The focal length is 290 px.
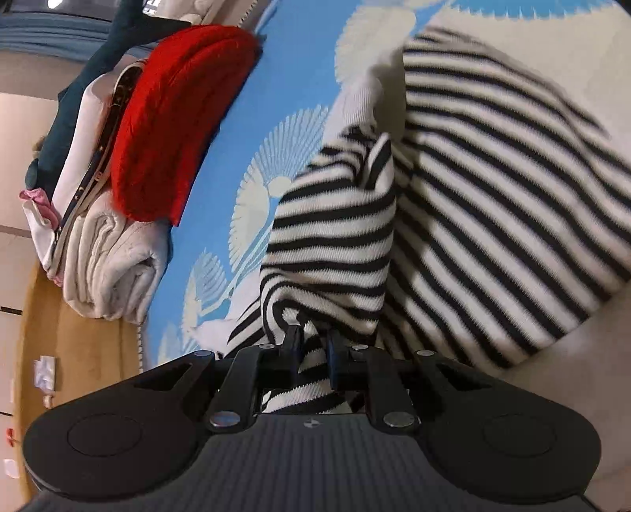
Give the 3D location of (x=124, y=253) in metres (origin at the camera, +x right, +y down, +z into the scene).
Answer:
(-0.617, -0.041, 0.826)

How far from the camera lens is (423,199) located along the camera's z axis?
0.610 feet

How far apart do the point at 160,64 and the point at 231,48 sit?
0.205 metres

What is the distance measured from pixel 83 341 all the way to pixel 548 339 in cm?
145.0

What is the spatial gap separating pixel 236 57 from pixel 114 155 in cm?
44.3

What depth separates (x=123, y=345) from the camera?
3.625ft

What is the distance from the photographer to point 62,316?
3.157ft

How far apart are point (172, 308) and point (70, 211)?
0.518 meters

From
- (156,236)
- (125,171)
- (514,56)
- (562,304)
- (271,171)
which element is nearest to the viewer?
(562,304)

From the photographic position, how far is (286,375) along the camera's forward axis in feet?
0.298

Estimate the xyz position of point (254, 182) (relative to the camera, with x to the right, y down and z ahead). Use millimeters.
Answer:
(-98, -139, 472)

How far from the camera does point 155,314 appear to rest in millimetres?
955

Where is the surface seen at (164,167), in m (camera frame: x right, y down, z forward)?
(-0.410, -0.271, 0.710)

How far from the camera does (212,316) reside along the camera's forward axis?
52.1 centimetres

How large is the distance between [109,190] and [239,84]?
55.4cm

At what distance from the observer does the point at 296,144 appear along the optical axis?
388mm

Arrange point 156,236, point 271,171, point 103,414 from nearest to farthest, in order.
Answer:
point 103,414, point 271,171, point 156,236

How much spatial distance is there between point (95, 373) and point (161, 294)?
538mm

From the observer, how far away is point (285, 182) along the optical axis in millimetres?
394

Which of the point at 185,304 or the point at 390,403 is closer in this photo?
the point at 390,403

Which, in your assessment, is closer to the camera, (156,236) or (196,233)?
(196,233)

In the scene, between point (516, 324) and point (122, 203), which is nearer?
point (516, 324)

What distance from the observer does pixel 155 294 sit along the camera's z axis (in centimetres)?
99.3
